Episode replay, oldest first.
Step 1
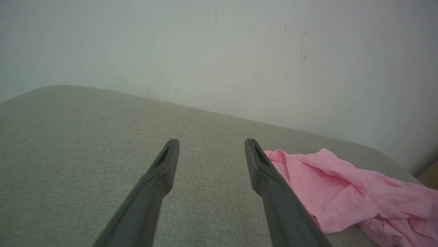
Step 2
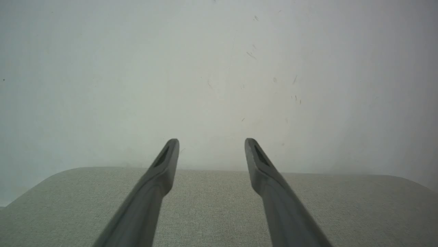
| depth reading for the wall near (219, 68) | 50.3 cm |
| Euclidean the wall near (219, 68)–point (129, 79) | 27.1 cm |
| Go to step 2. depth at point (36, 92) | 50.2 cm |
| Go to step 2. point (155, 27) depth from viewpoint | 46.4 cm |
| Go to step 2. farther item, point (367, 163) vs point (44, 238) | point (367, 163) |
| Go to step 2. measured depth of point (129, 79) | 50.3 cm |
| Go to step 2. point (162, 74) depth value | 50.2 cm |
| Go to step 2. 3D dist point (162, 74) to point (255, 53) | 28.1 cm |
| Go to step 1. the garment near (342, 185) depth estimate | 24.5 cm |
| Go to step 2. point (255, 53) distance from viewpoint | 49.3 cm |
